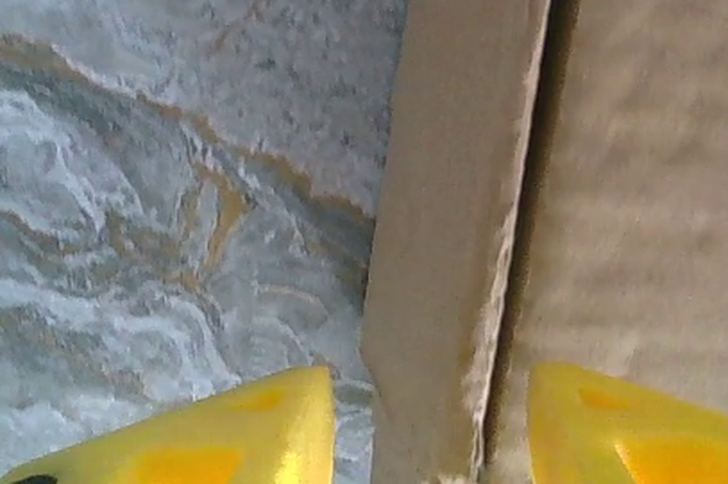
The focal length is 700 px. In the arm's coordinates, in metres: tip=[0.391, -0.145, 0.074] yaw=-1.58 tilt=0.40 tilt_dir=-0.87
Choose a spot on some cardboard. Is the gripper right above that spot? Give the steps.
Cardboard: pixel (684, 172)
Going straight down, the gripper lands at: (342, 258)
Error right in the picture ≈ 0.047 m
Error up in the picture ≈ 0.024 m
Picture right, in the arm's axes = (cos(yaw), sin(yaw)) = (cos(-1.58), sin(-1.58)) = (-0.009, -1.000)
Picture up, in the arm's axes = (-sin(yaw), cos(yaw)) = (1.000, -0.009)
Move = error right * picture right + error up * picture up = 0.047 * (-0.009, -1.000) + 0.024 * (1.000, -0.009) = (0.024, -0.047) m
New position = tip + move = (0.391, -0.145) + (0.024, -0.047) = (0.415, -0.192) m
Length of the move = sqrt(0.024^2 + (-0.047)^2) = 0.053 m
Lined up (within 0.02 m)? 0.053 >= 0.02, so no
